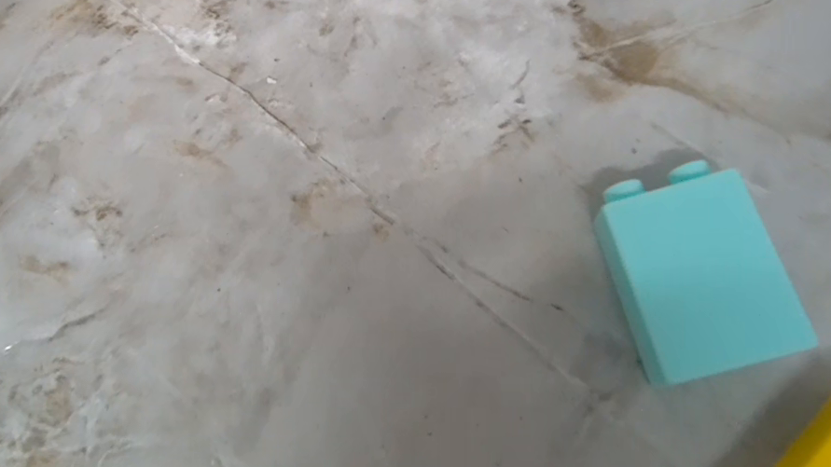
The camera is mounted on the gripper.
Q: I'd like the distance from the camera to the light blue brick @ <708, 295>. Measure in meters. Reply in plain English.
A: Somewhere near 0.136 meters.
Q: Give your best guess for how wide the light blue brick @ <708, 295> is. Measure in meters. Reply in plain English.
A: That'd be about 0.034 meters.
